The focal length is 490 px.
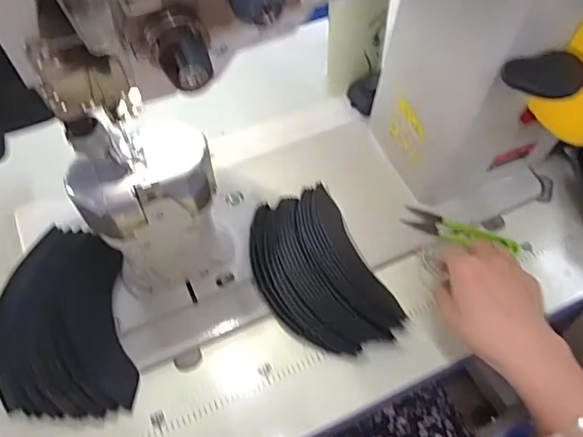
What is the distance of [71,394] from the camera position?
1.380 feet

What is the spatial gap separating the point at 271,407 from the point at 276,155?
0.881ft

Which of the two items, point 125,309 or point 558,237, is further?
point 558,237

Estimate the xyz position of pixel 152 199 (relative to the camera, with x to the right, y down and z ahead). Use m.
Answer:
(-0.099, -0.014, 0.351)

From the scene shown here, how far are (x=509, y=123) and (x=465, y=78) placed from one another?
0.086 meters

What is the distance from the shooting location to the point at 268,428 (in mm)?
426

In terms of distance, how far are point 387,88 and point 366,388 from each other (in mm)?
298

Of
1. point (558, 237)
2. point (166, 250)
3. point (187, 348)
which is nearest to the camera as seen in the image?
point (166, 250)

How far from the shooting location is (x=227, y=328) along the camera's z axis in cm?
47.2

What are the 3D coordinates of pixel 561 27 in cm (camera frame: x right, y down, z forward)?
(19.5, -13.8, 35.4)

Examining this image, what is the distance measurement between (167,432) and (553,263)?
418 millimetres

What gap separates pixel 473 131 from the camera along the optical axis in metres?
0.435

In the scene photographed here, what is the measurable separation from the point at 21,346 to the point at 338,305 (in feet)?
0.935

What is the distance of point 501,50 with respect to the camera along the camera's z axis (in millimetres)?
358

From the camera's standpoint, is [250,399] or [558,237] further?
[558,237]

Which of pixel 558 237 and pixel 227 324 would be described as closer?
pixel 227 324

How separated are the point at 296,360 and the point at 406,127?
25.6 cm

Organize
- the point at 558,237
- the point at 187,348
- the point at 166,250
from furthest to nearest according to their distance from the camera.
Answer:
the point at 558,237 → the point at 187,348 → the point at 166,250

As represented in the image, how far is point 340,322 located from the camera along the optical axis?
443mm

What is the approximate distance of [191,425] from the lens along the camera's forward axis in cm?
42.5

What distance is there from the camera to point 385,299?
0.476 metres

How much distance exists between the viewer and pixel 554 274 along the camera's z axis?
0.515 m

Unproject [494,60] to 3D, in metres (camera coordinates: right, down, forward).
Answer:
(0.152, -0.118, 0.369)
